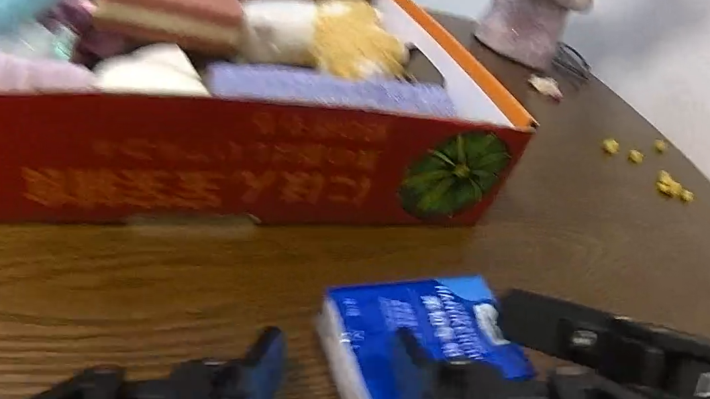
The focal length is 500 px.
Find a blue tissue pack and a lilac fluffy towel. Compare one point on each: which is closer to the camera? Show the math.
Blue tissue pack: at (451, 317), depth: about 18.9 cm
Lilac fluffy towel: at (227, 81), depth: about 27.7 cm
Compare the depths: 18.9 < 27.7
Closer: blue tissue pack
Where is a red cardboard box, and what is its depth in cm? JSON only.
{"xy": [93, 157], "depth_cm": 18.1}
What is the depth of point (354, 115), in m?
0.202
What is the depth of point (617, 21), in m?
0.651
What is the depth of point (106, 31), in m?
0.282
